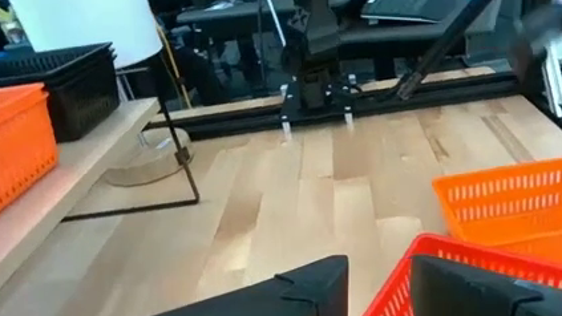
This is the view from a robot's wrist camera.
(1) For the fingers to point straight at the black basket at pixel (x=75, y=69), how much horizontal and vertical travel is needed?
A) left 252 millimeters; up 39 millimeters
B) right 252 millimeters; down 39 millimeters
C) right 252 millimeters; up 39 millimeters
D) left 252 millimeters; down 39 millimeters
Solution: A
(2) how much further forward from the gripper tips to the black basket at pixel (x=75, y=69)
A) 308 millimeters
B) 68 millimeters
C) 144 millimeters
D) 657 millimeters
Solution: A
